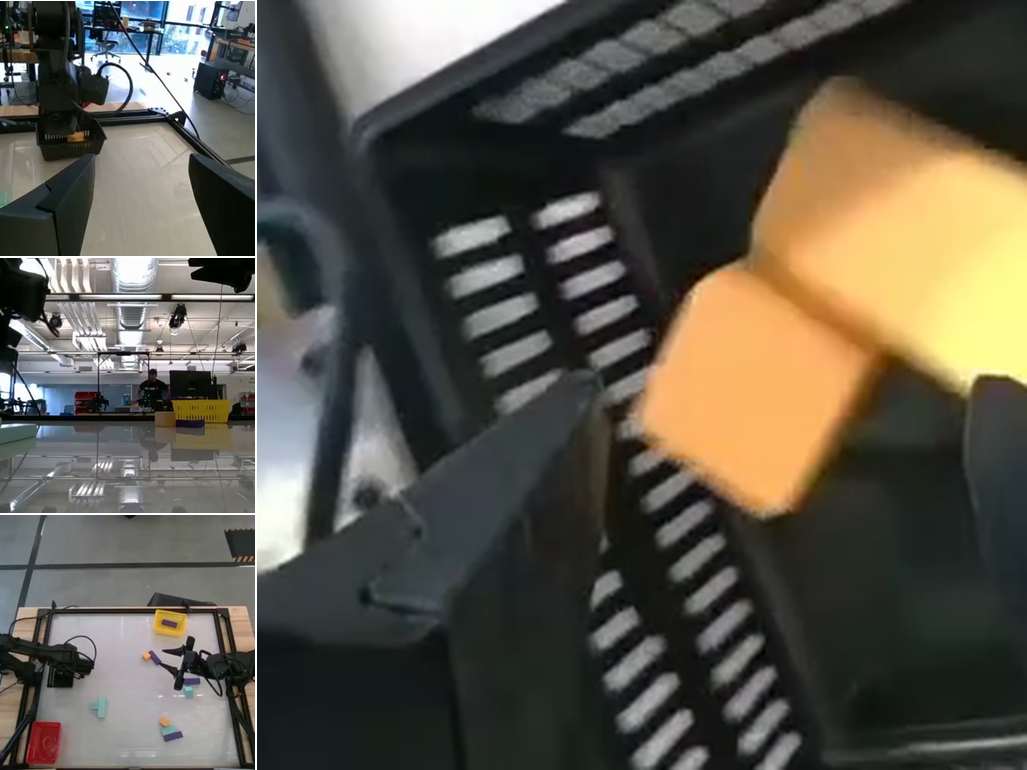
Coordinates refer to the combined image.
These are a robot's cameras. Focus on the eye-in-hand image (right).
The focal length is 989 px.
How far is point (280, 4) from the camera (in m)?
0.208
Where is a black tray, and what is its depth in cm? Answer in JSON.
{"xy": [635, 144], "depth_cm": 18.5}
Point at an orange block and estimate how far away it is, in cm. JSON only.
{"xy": [912, 281], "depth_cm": 13.8}
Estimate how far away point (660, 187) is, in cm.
18.9
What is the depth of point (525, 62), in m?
0.140
